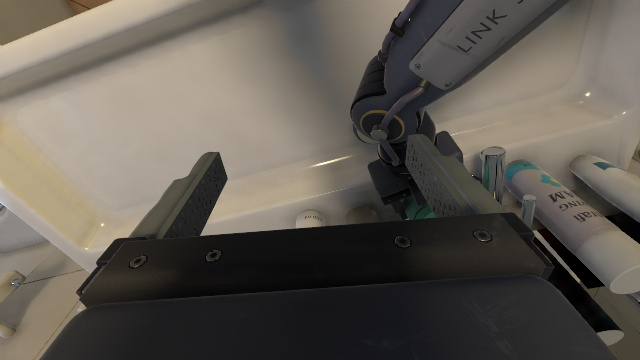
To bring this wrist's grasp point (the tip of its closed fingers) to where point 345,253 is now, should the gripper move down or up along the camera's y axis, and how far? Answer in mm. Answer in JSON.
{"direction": "down", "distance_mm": 32}

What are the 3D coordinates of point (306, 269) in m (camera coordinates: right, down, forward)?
(-0.003, 0.022, 0.066)

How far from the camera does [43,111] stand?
1.453ft

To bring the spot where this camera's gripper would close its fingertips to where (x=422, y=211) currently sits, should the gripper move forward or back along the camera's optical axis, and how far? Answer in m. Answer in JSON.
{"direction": "forward", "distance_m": 0.213}

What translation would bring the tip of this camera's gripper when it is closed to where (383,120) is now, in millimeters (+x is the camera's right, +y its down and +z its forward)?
(59, -38, 70)

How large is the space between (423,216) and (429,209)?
1.3cm

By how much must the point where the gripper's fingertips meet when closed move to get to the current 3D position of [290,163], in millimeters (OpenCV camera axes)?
(-52, -18, 346)

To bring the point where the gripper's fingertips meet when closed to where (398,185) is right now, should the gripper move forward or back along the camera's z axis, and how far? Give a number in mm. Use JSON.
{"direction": "forward", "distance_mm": 178}

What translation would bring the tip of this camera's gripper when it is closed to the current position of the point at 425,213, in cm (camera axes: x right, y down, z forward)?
(14.9, 6.0, 20.7)

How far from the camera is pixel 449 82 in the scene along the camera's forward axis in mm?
192

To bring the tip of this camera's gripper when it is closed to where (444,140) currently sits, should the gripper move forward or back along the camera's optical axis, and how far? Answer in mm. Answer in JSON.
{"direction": "forward", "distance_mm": 171}

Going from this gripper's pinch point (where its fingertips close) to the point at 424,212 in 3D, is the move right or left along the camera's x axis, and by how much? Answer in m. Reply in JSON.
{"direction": "right", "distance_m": 0.149}

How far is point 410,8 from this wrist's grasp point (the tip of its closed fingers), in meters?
0.118

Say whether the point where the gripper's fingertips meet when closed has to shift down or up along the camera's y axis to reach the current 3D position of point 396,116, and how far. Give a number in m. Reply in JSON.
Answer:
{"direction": "up", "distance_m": 0.042}

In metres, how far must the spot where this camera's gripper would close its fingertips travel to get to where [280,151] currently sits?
0.340

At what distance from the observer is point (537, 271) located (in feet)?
0.203

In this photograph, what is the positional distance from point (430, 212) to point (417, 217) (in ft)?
0.075

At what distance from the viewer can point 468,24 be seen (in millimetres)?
155

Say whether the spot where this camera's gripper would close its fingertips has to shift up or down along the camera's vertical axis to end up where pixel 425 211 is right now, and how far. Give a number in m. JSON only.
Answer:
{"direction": "down", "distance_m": 0.057}
